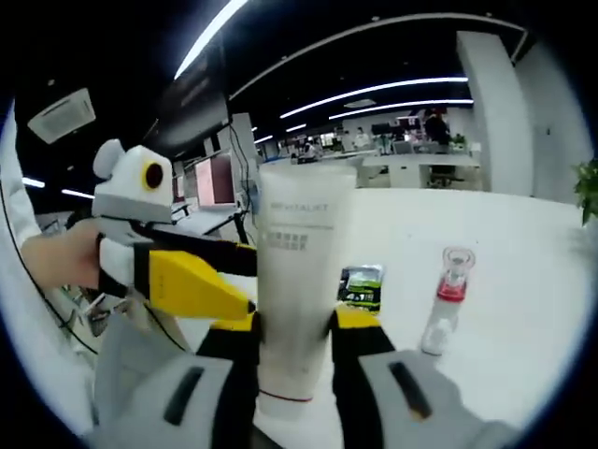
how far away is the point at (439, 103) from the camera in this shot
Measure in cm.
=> Depth: 357.8 cm.
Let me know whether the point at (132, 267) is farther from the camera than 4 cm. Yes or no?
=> Yes
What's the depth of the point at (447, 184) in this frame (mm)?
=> I'd say 2525 mm.
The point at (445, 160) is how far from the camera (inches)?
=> It's 73.5 in away.
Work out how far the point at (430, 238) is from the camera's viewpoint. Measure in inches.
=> 18.6 in, roughly.
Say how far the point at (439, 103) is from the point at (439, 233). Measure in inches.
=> 227.8 in or so.
